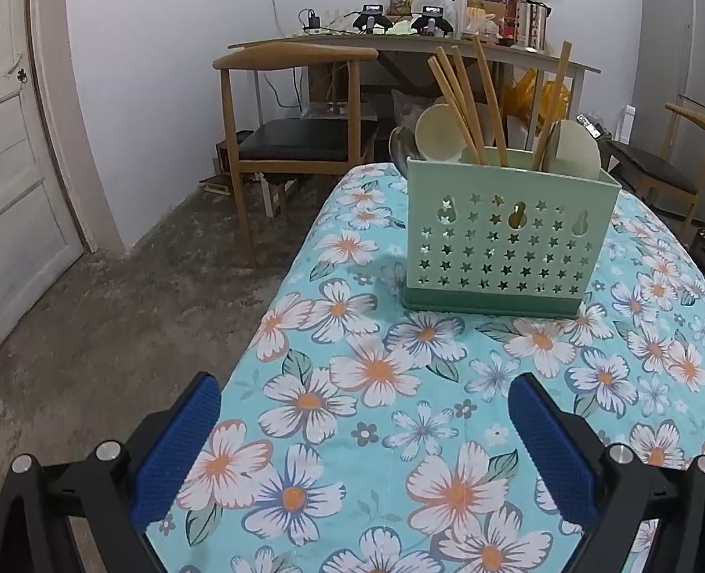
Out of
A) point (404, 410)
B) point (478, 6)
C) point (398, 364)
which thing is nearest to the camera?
point (404, 410)

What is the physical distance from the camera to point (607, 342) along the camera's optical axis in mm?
269

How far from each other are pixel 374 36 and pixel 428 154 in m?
0.83

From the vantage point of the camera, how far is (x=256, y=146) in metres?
0.94

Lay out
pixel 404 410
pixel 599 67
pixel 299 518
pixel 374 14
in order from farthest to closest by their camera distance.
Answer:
1. pixel 599 67
2. pixel 374 14
3. pixel 404 410
4. pixel 299 518

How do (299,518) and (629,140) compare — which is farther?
(629,140)

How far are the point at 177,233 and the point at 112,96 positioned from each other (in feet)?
2.13

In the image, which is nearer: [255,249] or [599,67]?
[255,249]

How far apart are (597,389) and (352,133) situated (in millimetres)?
770

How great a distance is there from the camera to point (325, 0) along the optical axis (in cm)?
175.2

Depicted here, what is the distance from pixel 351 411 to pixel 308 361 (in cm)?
5.4

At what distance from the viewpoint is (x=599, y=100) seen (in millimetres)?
1663

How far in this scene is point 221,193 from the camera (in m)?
1.61

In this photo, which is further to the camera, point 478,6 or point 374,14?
point 478,6

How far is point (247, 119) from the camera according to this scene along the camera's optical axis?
190.8 cm

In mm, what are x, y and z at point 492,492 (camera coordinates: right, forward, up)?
(88, 187, -132)

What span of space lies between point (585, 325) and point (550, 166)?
15.4 cm

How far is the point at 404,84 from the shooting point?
1752 mm

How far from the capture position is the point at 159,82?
1.21 metres

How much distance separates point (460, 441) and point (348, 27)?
1.64 meters

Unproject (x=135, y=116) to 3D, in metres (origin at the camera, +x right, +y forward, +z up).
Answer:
(-0.899, 1.148, 0.691)

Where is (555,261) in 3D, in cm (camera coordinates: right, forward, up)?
(17.6, 27.4, 2.1)

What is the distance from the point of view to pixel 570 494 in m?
0.06
